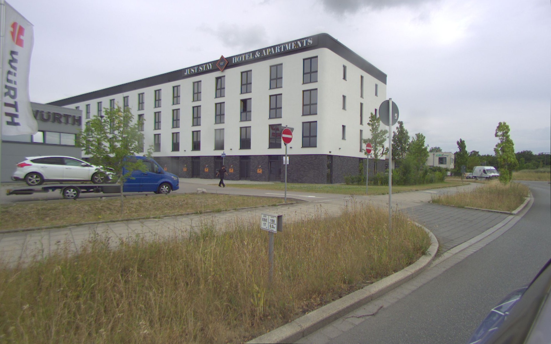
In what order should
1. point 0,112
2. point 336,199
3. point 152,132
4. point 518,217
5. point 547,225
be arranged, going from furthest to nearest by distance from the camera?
point 152,132 → point 336,199 → point 518,217 → point 0,112 → point 547,225

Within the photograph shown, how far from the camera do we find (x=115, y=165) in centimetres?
1135

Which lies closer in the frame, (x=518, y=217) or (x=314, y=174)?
(x=518, y=217)

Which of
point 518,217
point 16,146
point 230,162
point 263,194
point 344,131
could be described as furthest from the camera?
point 230,162

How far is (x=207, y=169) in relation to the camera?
119 ft

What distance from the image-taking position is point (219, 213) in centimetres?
828

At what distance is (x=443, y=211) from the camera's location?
9.67m

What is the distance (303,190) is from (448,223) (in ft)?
36.3

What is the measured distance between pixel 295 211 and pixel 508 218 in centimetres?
649

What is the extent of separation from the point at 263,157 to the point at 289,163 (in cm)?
341

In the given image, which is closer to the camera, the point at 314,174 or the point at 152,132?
the point at 314,174

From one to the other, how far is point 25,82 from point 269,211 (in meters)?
9.51

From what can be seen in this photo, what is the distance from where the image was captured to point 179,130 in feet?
129

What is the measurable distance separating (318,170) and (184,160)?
1941cm

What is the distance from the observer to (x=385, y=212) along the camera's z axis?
7.82 metres

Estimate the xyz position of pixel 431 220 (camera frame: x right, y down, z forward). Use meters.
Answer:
(4.49, 1.41, 8.02)

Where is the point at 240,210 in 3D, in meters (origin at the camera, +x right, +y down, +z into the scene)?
(-0.97, 1.26, 8.87)

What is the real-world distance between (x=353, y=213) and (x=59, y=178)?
14.3 m

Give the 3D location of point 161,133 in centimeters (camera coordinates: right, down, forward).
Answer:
(-1607, -496, 4136)

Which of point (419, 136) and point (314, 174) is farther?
point (419, 136)

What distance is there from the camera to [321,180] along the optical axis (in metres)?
28.2

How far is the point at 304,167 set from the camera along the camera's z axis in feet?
95.6

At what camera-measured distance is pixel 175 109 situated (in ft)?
131
